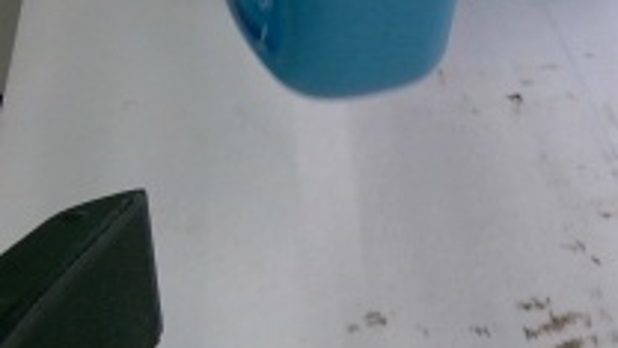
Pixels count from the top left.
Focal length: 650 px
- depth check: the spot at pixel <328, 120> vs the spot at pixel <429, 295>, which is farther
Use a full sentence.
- Of the spot at pixel <328, 120> and the spot at pixel <429, 295>, the one with the larger depth is the spot at pixel <328, 120>.
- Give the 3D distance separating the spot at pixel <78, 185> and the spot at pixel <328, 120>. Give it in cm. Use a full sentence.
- From the spot at pixel <78, 185> to the spot at pixel <328, 120> it is 12.0 cm.
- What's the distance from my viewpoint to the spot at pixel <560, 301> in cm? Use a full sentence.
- The camera is separated from the spot at pixel <560, 301> by 26.5 cm.
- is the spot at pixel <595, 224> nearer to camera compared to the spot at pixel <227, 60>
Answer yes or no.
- yes
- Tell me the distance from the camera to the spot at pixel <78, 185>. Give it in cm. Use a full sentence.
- Relative to the camera, the spot at pixel <78, 185> sits at a depth of 31.0 cm.
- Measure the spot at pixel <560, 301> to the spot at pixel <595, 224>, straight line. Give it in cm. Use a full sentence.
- The actual distance between the spot at pixel <560, 301> and the spot at pixel <595, 224> is close to 4.6 cm.
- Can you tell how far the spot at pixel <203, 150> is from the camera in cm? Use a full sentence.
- Judging by eye, the spot at pixel <203, 150> is 31.9 cm from the camera.
